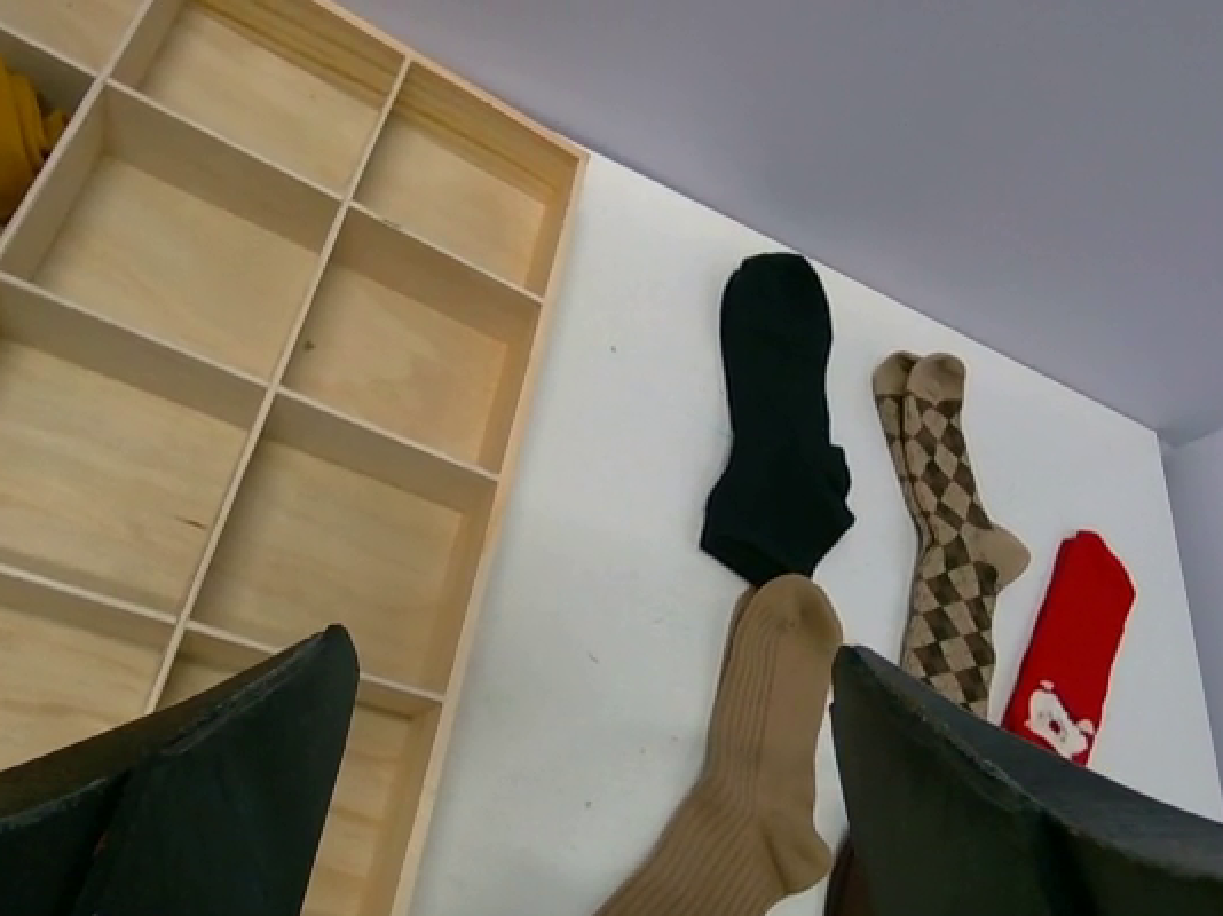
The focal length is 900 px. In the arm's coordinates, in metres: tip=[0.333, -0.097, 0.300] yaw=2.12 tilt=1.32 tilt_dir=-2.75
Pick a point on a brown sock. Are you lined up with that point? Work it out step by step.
Brown sock: pixel (738, 846)
Where the gripper would land if lowered vertically: (261, 815)
Gap right in the picture: about 0.245 m
Gap up in the picture: about 0.001 m
Picture right, in the arm's axes = (cos(yaw), sin(yaw)) = (cos(2.12), sin(2.12)) = (-0.522, 0.853)
Picture up, in the arm's axes = (-sin(yaw), cos(yaw)) = (-0.853, -0.522)
Move = gap right * picture right + gap up * picture up = 0.245 * (-0.522, 0.853) + 0.001 * (-0.853, -0.522) = (-0.129, 0.208) m
Goal = tip + move = (0.333, -0.097) + (-0.129, 0.208) = (0.204, 0.111) m
Distance to move = sqrt((-0.129)^2 + 0.208^2) = 0.245 m
Lined up (within 0.02 m)? 0.245 >= 0.02, so no
